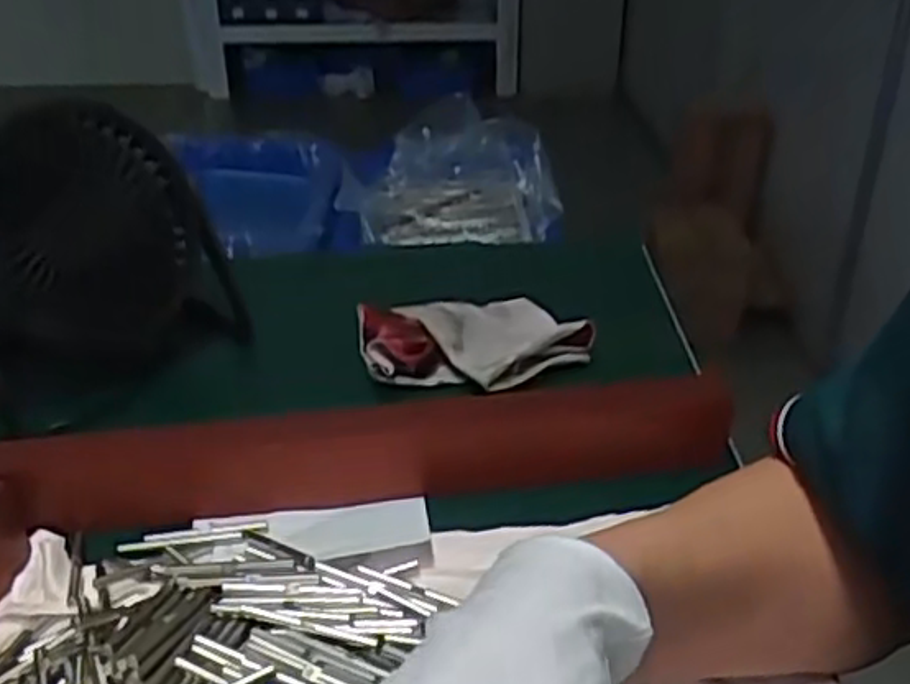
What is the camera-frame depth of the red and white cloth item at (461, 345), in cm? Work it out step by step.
Edges: (358, 346), (595, 337)
True size parallel to the image plane ≈ 13.5 cm
Size in pixels = sqrt((595 - 358)^2 + (346 - 337)^2) = 237 px
Focal length ≈ 1000 px
Distance from the camera = focal length * true size / size in pixels = 1000 * 13.5 / 237 = 57.0 cm
